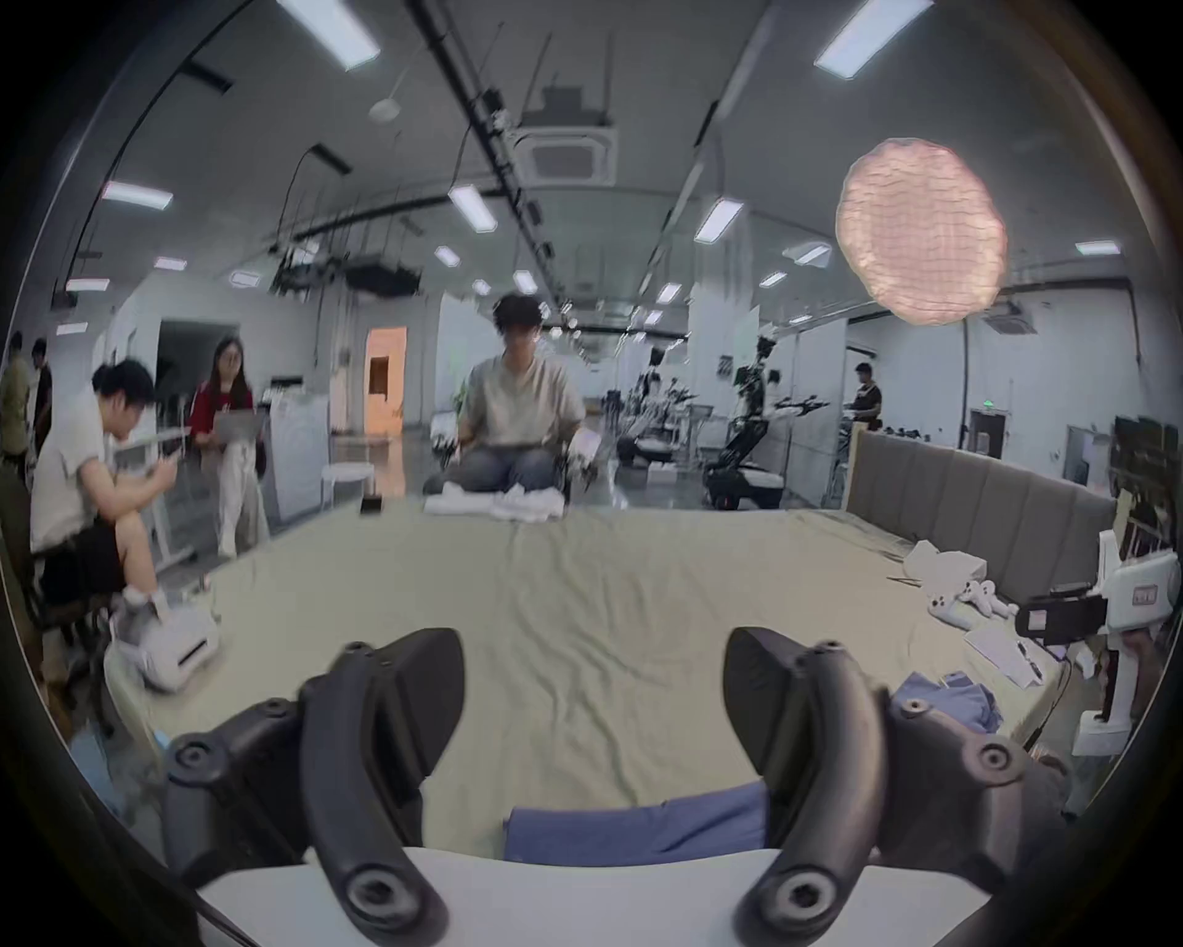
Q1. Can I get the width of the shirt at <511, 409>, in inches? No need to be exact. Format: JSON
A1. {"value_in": 12}

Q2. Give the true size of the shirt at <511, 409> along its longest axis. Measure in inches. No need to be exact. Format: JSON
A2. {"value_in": 21}

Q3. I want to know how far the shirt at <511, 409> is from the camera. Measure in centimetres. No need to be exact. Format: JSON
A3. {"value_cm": 150}

